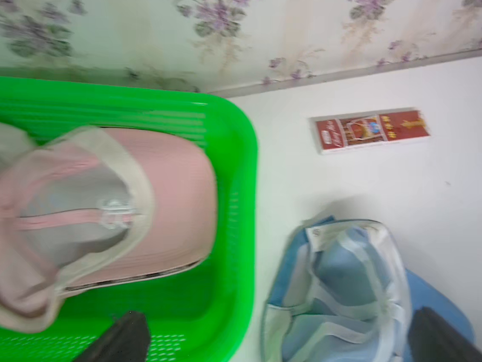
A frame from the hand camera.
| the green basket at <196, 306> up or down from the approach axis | Down. |
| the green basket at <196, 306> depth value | 330 mm. |
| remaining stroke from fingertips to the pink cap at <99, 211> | 212 mm. |
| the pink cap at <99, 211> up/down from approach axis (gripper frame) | Down by 115 mm. |
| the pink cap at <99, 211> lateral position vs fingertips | Left by 212 mm. |
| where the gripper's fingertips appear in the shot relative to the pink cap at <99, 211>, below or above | Below. |
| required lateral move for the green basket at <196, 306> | Left. |
